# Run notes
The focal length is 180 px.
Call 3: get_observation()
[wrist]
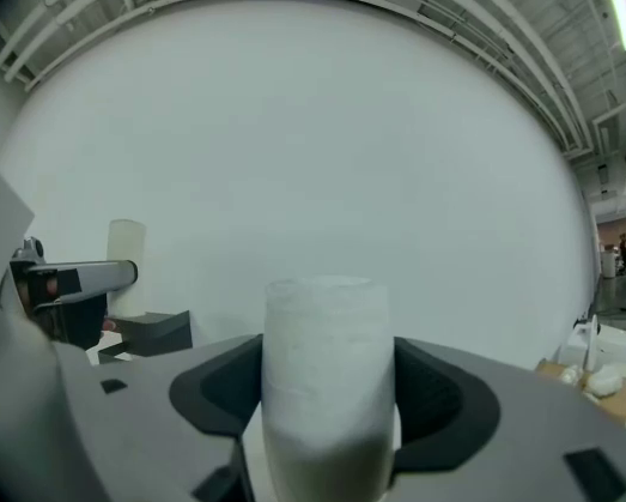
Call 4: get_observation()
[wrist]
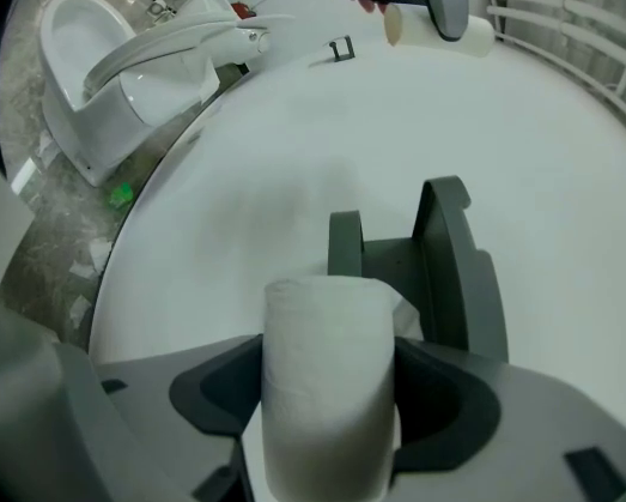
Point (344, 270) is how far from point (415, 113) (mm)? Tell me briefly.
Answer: Roughly 356 mm.
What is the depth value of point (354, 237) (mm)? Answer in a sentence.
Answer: It's about 115 mm away.
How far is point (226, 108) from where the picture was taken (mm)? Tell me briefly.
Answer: 490 mm from the camera.
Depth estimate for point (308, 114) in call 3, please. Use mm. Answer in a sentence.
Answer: I'd estimate 305 mm.
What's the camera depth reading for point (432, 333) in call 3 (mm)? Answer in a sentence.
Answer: The depth is 296 mm.
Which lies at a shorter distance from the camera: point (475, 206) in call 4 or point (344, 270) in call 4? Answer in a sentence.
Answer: Point (344, 270) in call 4 sits closer.
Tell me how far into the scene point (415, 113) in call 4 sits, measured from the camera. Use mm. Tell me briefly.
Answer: 260 mm, roughly.
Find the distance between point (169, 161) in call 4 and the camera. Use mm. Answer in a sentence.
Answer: It's about 462 mm away.
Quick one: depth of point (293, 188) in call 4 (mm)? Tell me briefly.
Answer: 258 mm.
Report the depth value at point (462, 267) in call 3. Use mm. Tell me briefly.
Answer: Somewhere near 320 mm.
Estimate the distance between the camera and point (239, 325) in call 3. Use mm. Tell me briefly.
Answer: Somewhere near 262 mm.
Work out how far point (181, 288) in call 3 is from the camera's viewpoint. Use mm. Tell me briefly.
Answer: 257 mm or so.
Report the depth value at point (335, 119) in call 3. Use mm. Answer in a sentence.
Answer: I'd say 311 mm.
